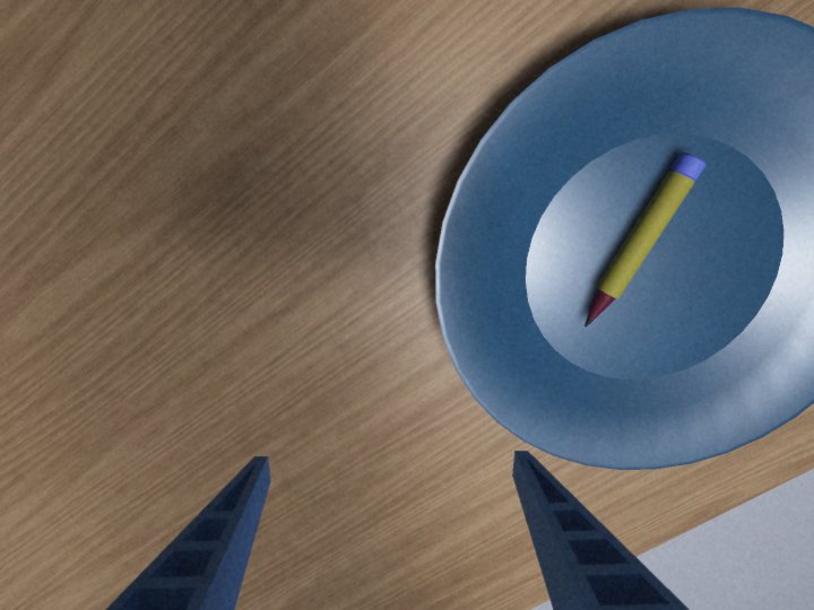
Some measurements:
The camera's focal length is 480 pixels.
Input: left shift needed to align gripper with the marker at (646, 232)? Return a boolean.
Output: false
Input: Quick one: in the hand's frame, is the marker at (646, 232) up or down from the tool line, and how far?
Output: up 4.2 cm
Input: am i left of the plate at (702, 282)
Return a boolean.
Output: true
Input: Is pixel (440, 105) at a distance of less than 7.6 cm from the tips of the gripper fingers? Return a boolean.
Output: false
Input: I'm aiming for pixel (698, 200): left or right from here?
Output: right
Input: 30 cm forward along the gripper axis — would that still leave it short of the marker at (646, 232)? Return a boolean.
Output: false
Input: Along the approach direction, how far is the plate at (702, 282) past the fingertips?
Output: 14.4 cm
